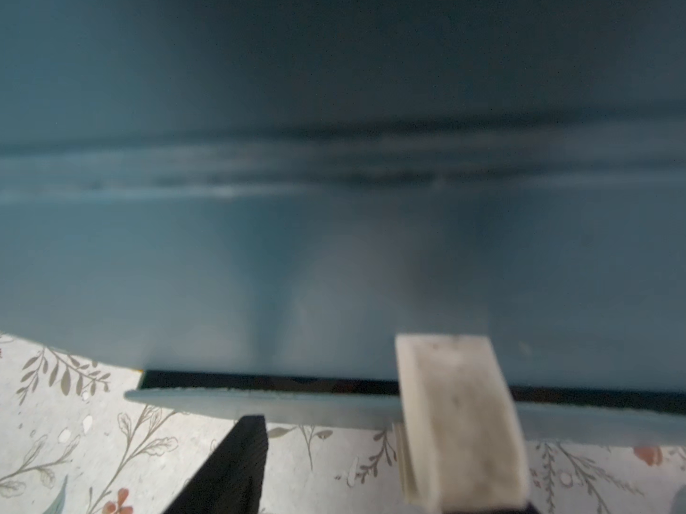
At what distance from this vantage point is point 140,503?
5.96 inches

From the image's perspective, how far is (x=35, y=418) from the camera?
177 millimetres

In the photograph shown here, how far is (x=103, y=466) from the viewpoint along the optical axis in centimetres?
16.1

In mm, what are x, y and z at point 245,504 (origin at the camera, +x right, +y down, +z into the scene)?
(-24, 57, 79)

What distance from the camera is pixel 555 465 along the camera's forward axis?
0.137 metres

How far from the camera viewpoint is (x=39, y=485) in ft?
0.526

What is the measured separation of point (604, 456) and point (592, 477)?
0.011m

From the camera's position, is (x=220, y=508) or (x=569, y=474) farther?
(x=569, y=474)

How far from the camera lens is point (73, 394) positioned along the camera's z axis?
7.14 inches

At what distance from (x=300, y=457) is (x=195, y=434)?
56 millimetres

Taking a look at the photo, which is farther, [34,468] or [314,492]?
[34,468]

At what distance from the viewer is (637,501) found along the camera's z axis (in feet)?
0.418

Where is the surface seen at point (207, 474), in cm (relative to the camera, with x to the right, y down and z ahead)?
(-3.0, 4.5, 7.1)

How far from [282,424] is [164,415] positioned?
6.6cm

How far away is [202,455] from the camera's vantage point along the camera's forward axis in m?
0.157

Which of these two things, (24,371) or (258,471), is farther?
(24,371)

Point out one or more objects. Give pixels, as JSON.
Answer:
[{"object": "bottom drawer", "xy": [193, 403]}]

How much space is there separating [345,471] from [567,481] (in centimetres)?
9.5
